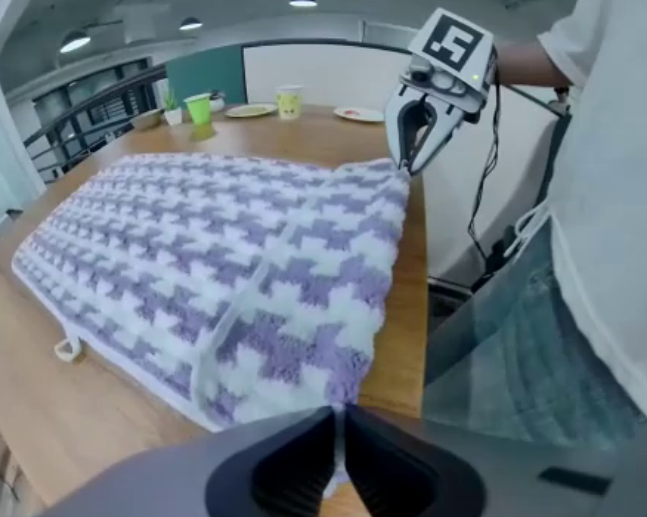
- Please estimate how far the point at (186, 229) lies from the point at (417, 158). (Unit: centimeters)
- 28.8 centimeters or so.
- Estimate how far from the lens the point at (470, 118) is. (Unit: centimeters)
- Somewhere near 23.0 centimeters.
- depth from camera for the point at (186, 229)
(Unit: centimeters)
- Maybe 23.7 centimeters.
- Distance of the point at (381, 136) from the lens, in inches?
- The camera is 19.9 inches from the point at (381, 136).
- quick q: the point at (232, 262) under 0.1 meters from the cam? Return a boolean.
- False
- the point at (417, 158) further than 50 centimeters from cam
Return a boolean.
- False
